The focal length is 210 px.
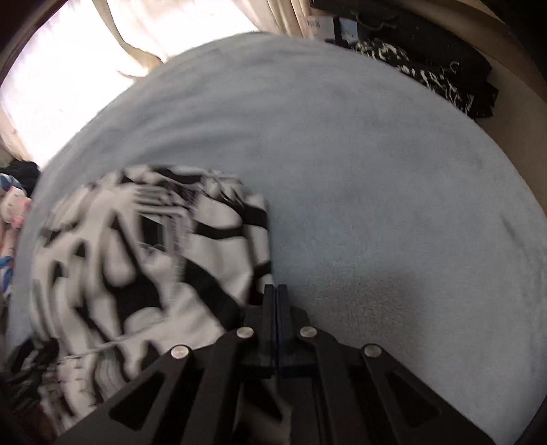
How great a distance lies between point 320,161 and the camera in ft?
0.54

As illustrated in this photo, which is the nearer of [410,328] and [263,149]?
[410,328]

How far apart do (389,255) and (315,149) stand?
0.363 feet

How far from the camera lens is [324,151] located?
170 mm

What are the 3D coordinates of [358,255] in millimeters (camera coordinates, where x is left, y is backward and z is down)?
(-54, -126, 12)

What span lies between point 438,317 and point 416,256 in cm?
4.4

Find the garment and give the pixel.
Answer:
[143,259]

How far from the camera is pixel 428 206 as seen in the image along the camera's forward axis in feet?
0.42

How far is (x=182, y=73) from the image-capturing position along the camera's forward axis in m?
0.40

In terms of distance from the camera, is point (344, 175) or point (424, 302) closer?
point (424, 302)

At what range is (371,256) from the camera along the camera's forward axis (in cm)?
12.3

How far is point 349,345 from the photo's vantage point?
4.09 inches

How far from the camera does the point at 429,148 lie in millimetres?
152

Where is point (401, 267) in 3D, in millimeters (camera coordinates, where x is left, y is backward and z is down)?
(-81, -115, 20)

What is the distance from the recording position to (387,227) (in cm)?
12.9

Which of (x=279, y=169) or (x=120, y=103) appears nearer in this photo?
(x=279, y=169)

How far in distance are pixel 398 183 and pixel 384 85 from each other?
19.4cm

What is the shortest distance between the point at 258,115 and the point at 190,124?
0.10 m
